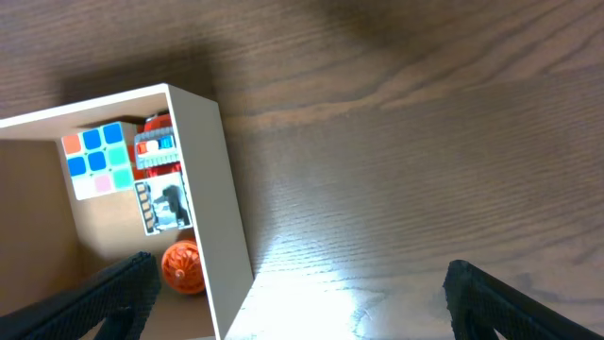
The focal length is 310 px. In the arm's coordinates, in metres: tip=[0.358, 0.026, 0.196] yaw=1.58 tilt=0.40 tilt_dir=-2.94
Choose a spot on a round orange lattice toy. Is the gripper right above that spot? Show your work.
Round orange lattice toy: pixel (181, 263)
Spot straight below the gripper: (317, 196)
Error right in the picture ~ -0.124 m
Error up in the picture ~ -0.059 m
Picture right, in the arm's axes = (cos(yaw), sin(yaw)) = (cos(1.58), sin(1.58)) = (-0.009, 1.000)
Picture up, in the arm's axes = (-sin(yaw), cos(yaw)) = (-1.000, -0.009)
Move = error right * picture right + error up * picture up = -0.124 * (-0.009, 1.000) + (-0.059) * (-1.000, -0.009) = (0.060, -0.123) m
Goal = tip + move = (0.358, 0.026) + (0.060, -0.123) = (0.418, -0.097) m
Length of the move = sqrt(0.060**2 + (-0.123)**2) = 0.137 m
Lined up (within 0.02 m)? 0.137 >= 0.02, so no
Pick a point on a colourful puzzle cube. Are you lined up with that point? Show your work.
Colourful puzzle cube: pixel (99, 149)
Spot straight below the gripper: (317, 196)
Error right in the picture ~ -0.182 m
Error up in the picture ~ 0.045 m
Picture right, in the arm's axes = (cos(yaw), sin(yaw)) = (cos(1.58), sin(1.58)) = (-0.009, 1.000)
Picture up, in the arm's axes = (-sin(yaw), cos(yaw)) = (-1.000, -0.009)
Move = error right * picture right + error up * picture up = -0.182 * (-0.009, 1.000) + 0.045 * (-1.000, -0.009) = (-0.043, -0.182) m
Goal = tip + move = (0.358, 0.026) + (-0.043, -0.182) = (0.315, -0.156) m
Length of the move = sqrt((-0.043)**2 + (-0.182)**2) = 0.187 m
Lined up (within 0.02 m)? 0.187 >= 0.02, so no
